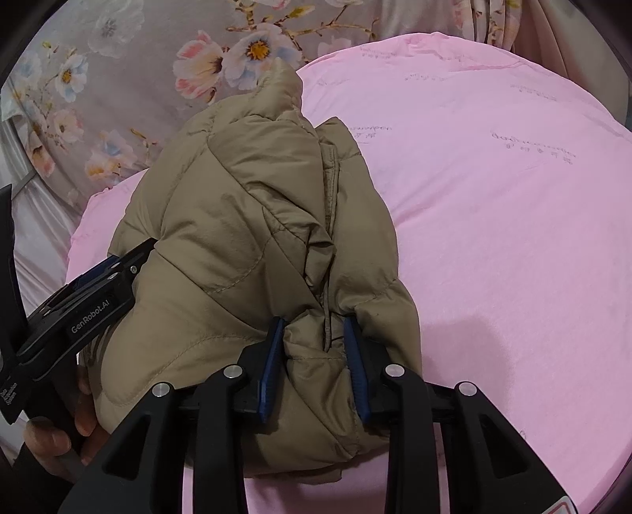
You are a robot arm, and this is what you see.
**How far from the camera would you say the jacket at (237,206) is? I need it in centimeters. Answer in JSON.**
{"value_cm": 10.5}

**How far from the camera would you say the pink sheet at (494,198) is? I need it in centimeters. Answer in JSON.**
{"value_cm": 12.9}

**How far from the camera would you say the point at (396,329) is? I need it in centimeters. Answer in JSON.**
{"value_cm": 9.1}

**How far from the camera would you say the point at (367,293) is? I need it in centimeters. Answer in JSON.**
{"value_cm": 10.5}

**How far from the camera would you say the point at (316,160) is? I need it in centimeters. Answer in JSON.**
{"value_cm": 12.2}

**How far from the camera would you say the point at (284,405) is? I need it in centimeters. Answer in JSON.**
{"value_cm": 7.6}

